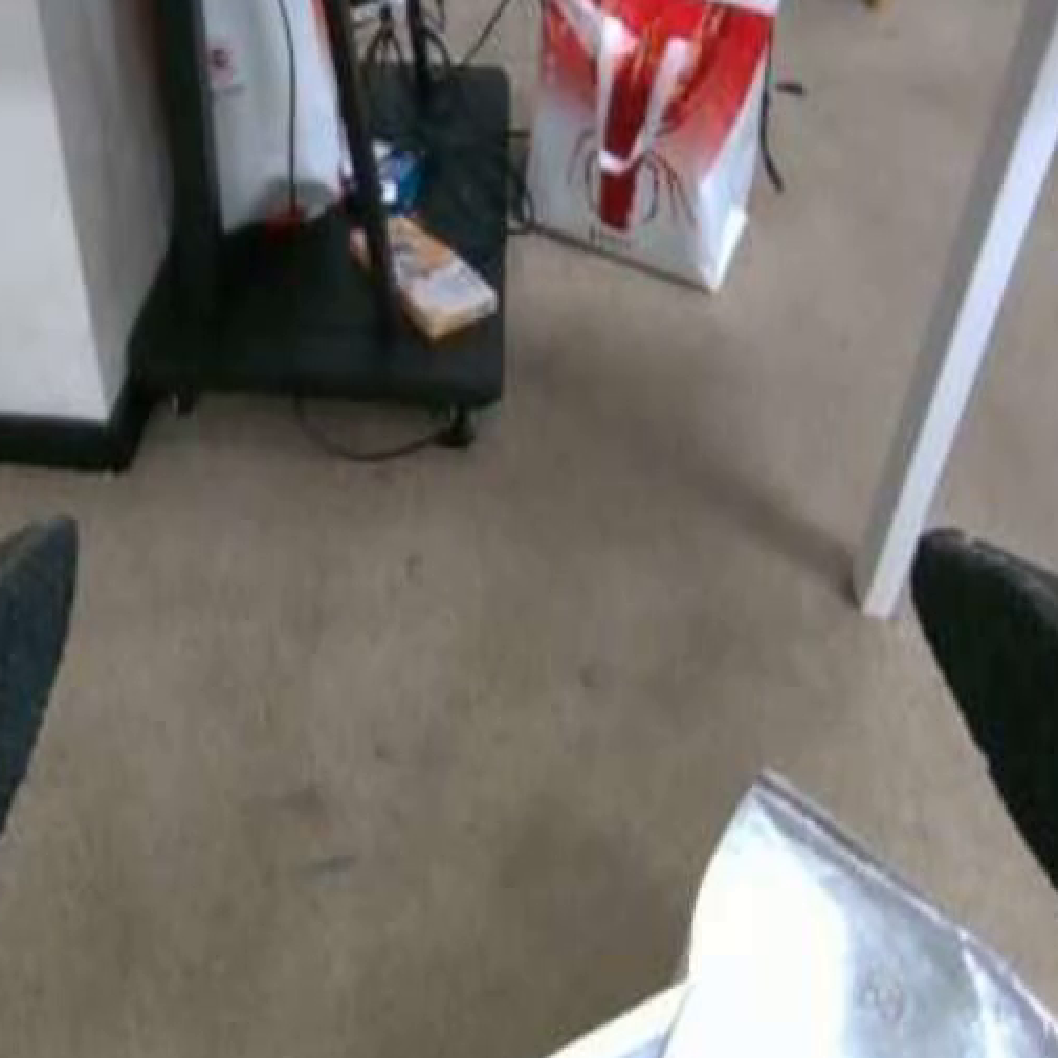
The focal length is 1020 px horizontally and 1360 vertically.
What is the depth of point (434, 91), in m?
1.538
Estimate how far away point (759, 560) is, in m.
1.064
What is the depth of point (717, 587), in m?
1.040
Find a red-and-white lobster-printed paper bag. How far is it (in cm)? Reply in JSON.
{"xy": [663, 17], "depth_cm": 125.6}
